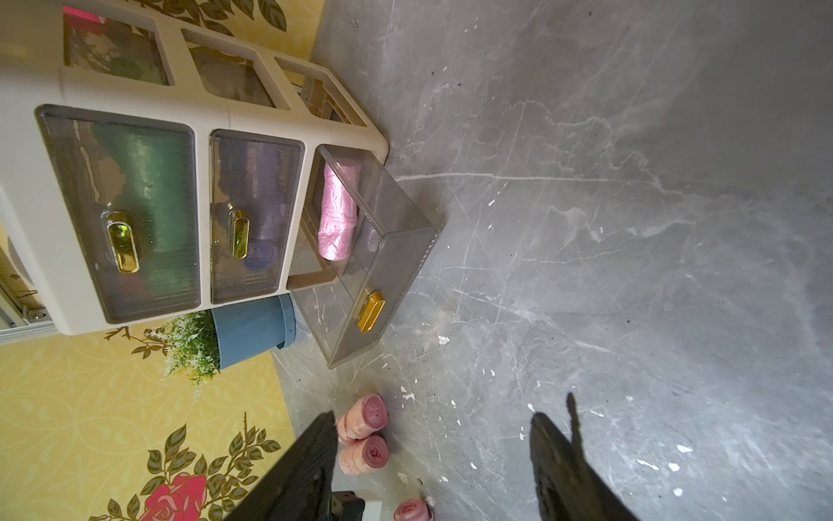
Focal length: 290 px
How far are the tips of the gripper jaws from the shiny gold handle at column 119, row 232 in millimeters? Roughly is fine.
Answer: About 257 mm
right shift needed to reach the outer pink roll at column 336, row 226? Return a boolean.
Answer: False
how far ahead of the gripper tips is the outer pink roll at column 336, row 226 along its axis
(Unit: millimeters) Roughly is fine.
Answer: About 244 mm
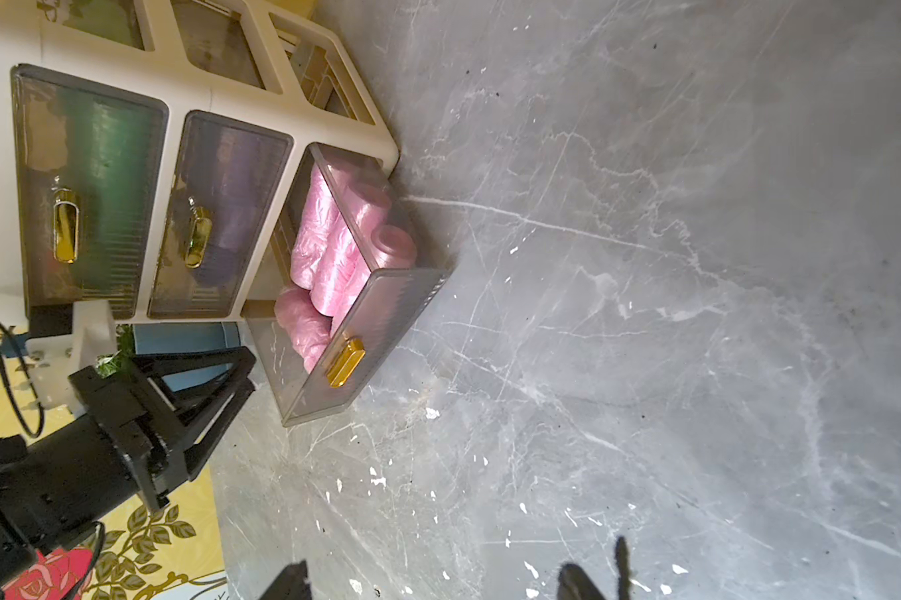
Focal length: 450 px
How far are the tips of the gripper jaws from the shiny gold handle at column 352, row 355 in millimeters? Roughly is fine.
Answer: About 237 mm
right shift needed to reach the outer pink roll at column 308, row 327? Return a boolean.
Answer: False
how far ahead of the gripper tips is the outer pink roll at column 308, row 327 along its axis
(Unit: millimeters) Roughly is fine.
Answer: About 267 mm
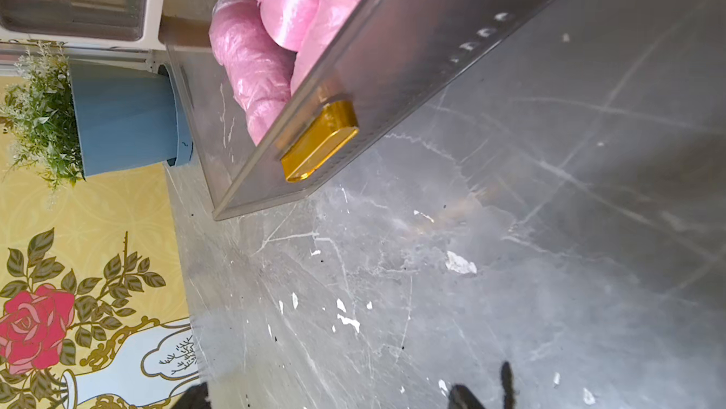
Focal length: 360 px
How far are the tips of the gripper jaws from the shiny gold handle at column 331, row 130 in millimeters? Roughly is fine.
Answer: About 81 mm
